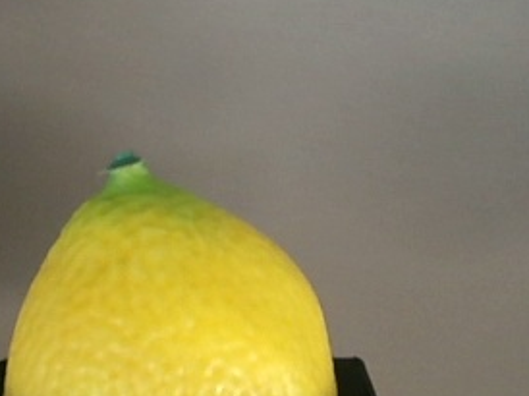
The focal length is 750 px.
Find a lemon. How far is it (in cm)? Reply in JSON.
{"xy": [172, 395], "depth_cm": 11.6}
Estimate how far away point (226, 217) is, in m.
0.144
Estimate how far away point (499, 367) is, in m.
0.374
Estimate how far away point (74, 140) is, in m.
0.311
